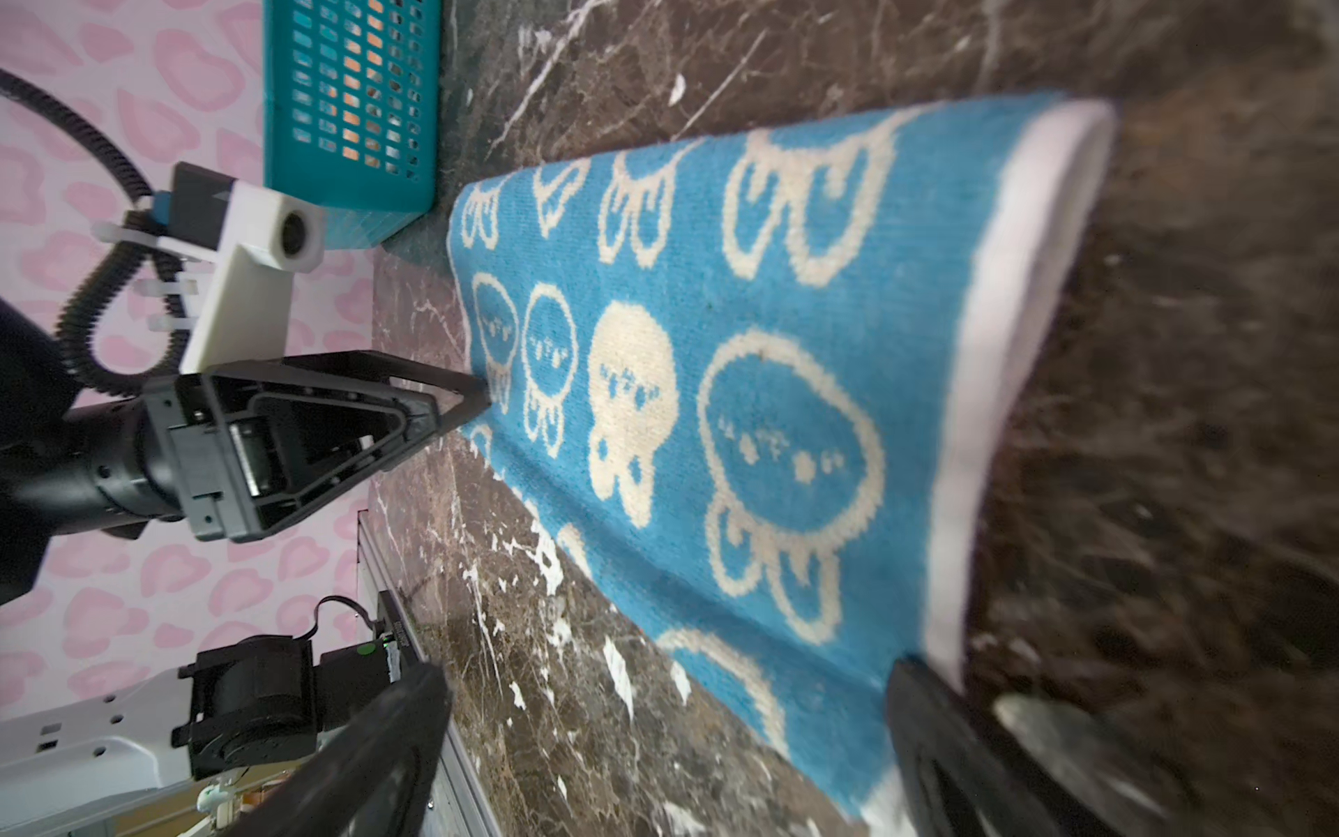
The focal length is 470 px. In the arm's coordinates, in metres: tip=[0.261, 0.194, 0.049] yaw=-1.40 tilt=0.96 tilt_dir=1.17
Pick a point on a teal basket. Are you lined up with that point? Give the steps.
Teal basket: pixel (351, 54)
Spot straight below the gripper: (768, 636)
Error right in the picture ≈ -0.302 m
Error up in the picture ≈ 0.277 m
Picture right, in the arm's axes = (cos(yaw), sin(yaw)) = (cos(-1.40), sin(-1.40)) = (0.170, -0.985)
Picture up, in the arm's axes = (-sin(yaw), cos(yaw)) = (0.985, 0.170)
Move = error right × picture right + error up × picture up = -0.302 × (0.170, -0.985) + 0.277 × (0.985, 0.170) = (0.222, 0.345) m
New position = tip + move = (0.261, 0.194) + (0.222, 0.345) = (0.483, 0.539) m
Length of the move = √(0.222² + 0.345²) = 0.410 m
Lined up (within 0.02 m)? 0.410 ≥ 0.02, so no
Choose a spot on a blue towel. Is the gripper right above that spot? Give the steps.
Blue towel: pixel (760, 315)
Spot straight below the gripper: (768, 636)
Error right in the picture ≈ 0.004 m
Error up in the picture ≈ 0.072 m
Picture right, in the arm's axes = (cos(yaw), sin(yaw)) = (cos(-1.40), sin(-1.40)) = (0.170, -0.985)
Picture up, in the arm's axes = (-sin(yaw), cos(yaw)) = (0.985, 0.170)
Move = error right × picture right + error up × picture up = 0.004 × (0.170, -0.985) + 0.072 × (0.985, 0.170) = (0.072, 0.008) m
New position = tip + move = (0.261, 0.194) + (0.072, 0.008) = (0.333, 0.202) m
Length of the move = √(0.072² + 0.008²) = 0.072 m
Lined up (within 0.02 m)? 0.072 ≥ 0.02, so no
